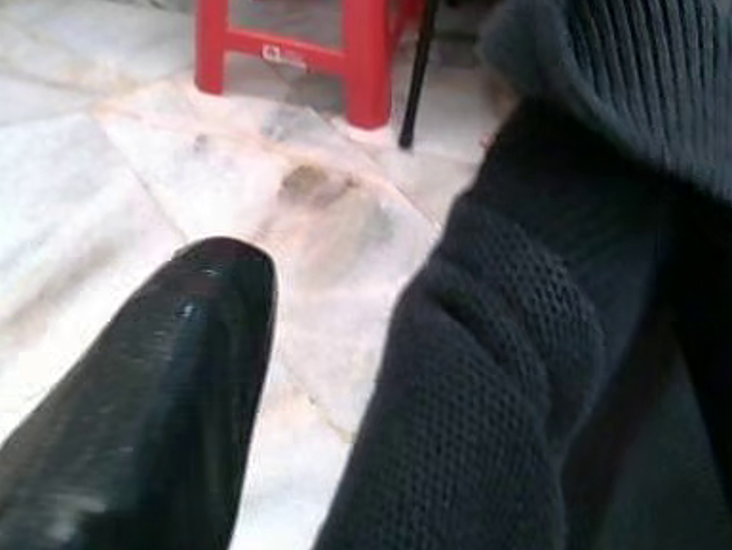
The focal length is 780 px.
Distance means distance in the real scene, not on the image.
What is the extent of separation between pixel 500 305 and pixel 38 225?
1142 mm

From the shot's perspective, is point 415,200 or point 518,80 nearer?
point 518,80

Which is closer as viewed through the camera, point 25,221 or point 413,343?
point 413,343

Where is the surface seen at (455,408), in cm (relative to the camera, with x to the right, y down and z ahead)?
(0.9, 1.3, 7.6)

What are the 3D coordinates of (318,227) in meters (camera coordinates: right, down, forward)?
(-0.069, -0.074, 1.173)

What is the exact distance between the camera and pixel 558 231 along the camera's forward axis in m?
0.080

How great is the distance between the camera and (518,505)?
7.5cm

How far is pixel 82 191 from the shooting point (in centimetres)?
115.8

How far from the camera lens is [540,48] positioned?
0.076 metres

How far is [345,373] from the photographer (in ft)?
3.360

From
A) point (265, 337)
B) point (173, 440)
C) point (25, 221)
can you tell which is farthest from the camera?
point (25, 221)

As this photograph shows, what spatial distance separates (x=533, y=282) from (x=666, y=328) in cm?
2.9

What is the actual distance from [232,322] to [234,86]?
4.339 feet

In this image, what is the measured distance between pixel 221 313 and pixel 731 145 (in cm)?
5.8

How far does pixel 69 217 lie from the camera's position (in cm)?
112.6

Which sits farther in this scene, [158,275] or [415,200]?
[415,200]

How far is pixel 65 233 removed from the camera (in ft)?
3.639

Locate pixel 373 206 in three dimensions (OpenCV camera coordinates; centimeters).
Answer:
(1.5, -10.9, 121.1)

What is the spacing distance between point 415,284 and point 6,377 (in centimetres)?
99.5

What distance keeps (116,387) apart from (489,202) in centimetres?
4.2

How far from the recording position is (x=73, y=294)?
104.9 centimetres

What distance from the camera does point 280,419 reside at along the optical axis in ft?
3.203

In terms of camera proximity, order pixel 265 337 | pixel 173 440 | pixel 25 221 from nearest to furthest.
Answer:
1. pixel 173 440
2. pixel 265 337
3. pixel 25 221
